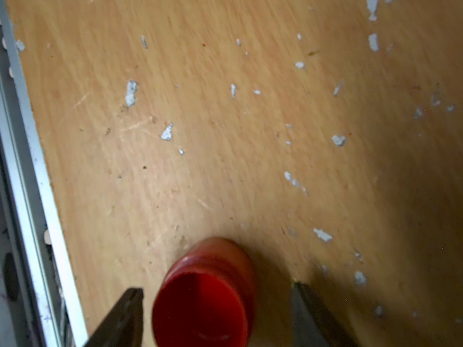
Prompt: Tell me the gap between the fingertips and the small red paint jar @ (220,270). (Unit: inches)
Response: 0.7

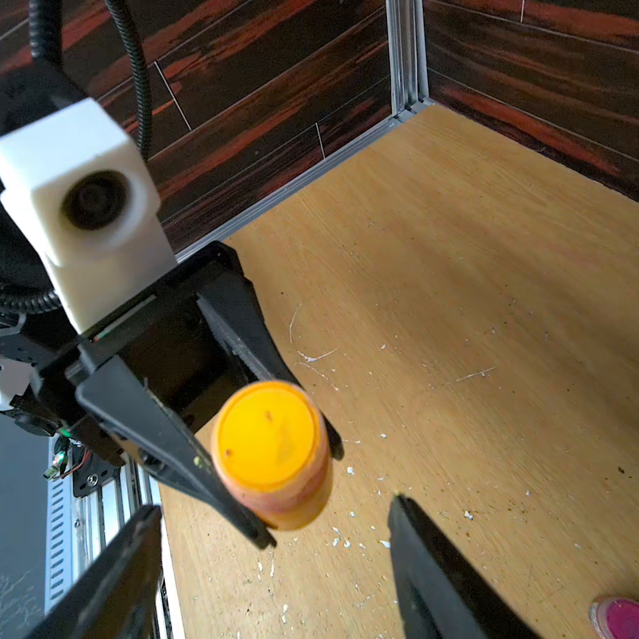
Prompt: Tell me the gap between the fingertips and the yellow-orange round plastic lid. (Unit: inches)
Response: 1.0

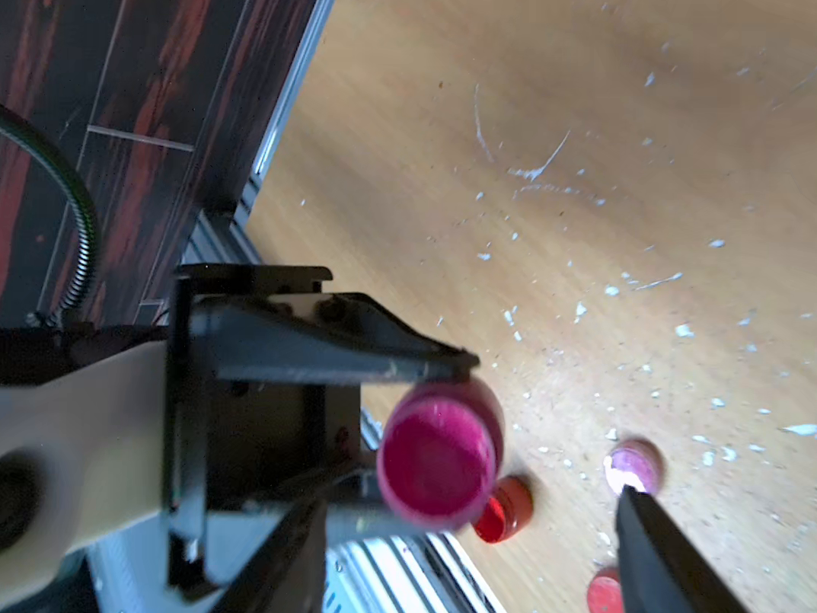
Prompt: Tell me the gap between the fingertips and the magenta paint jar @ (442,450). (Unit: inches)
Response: 1.4

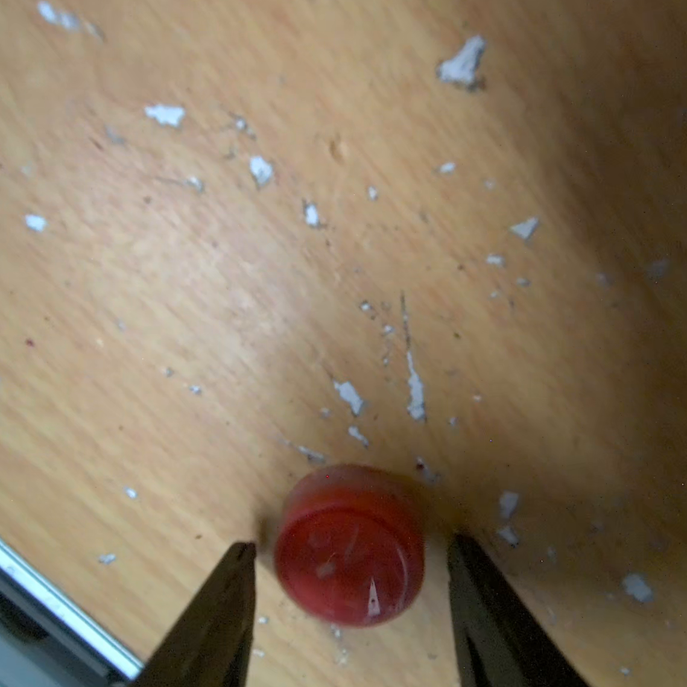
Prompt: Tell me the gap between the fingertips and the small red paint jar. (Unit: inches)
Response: 0.5

